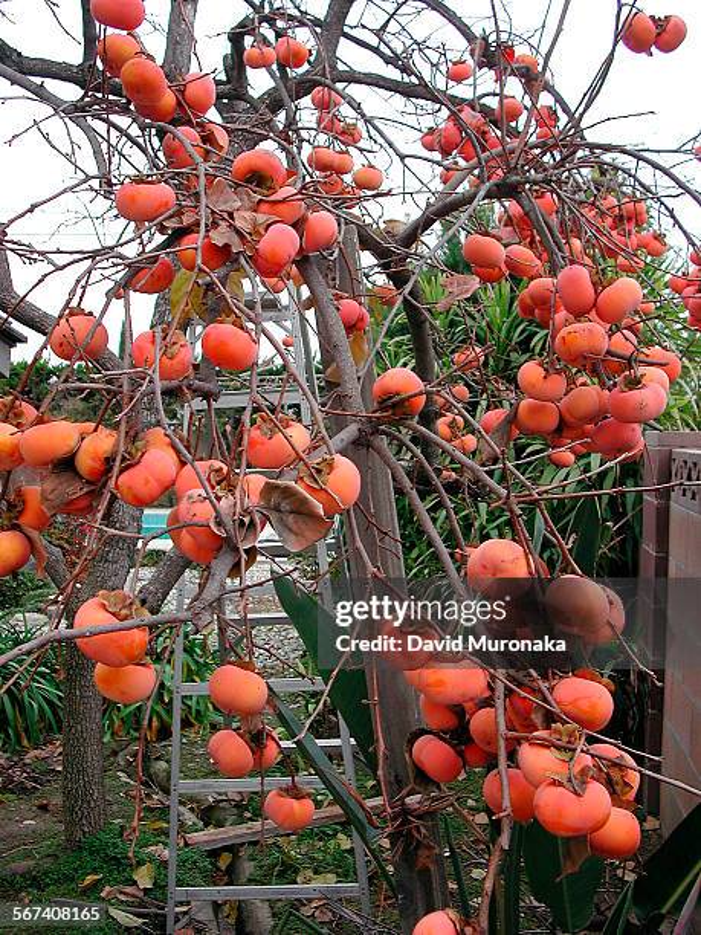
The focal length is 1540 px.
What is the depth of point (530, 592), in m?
1.705
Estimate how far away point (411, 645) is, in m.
1.713
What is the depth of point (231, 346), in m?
1.716
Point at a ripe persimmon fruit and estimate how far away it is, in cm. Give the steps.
Pixel: (571, 808)
Endpoints: (533, 807), (610, 808)
Apparent span = sqrt((610 - 533)**2 + (808 - 807)**2) = 77 px
Physical span ~ 7.5 cm
Depth = focal length * physical span / apparent span = 1540 * 7.5 / 77 = 150.0 cm
